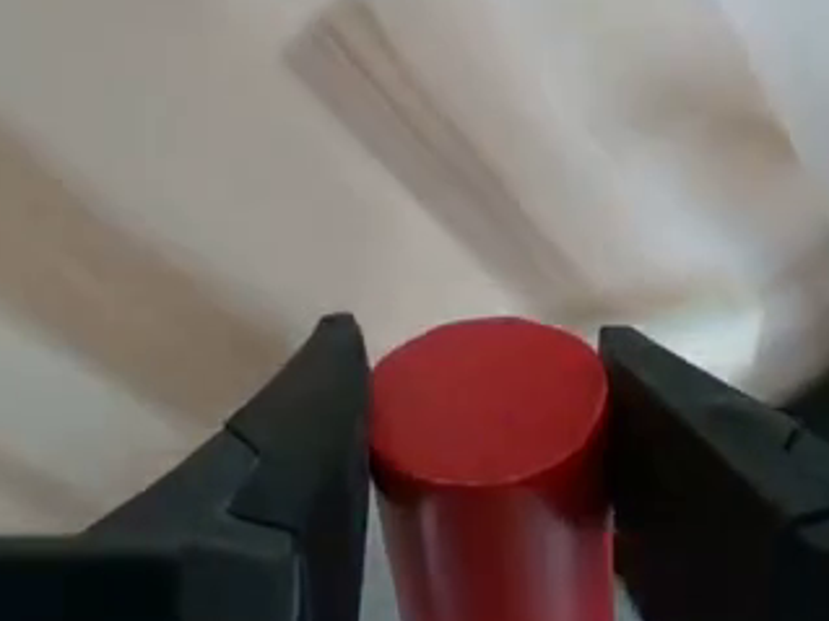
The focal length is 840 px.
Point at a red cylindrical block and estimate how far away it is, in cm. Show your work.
Pixel: (489, 391)
Opposite edges: (381, 501), (604, 496)
Size in the image = sqrt((604 - 381)^2 + (501 - 496)^2) = 223 px
Physical size ≈ 2.5 cm
Distance = focal length * physical size / size in the image = 840 * 2.5 / 223 = 9.4 cm
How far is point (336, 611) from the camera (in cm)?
7.9
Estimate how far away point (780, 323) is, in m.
0.283
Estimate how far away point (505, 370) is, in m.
0.100
